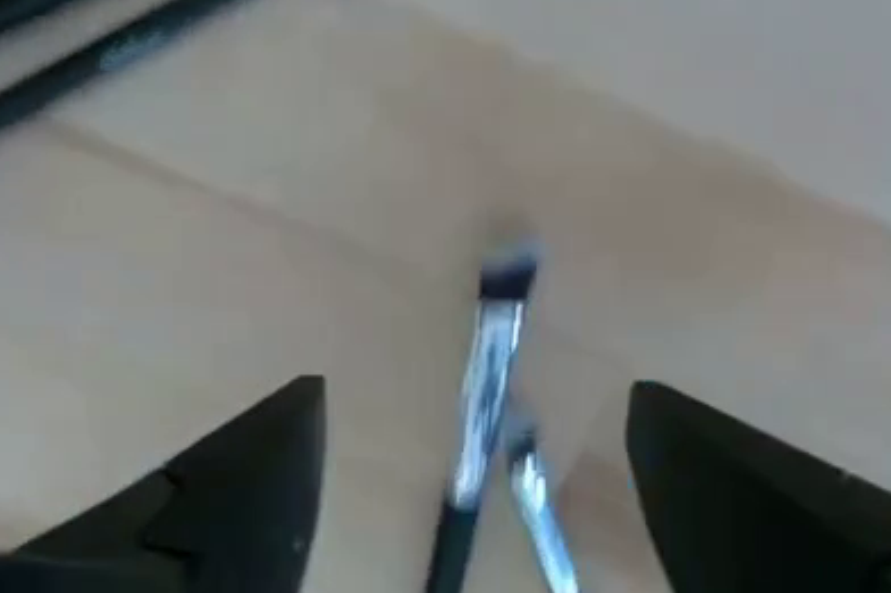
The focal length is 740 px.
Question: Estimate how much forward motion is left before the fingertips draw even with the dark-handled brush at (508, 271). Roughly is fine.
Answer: Roughly 4 cm

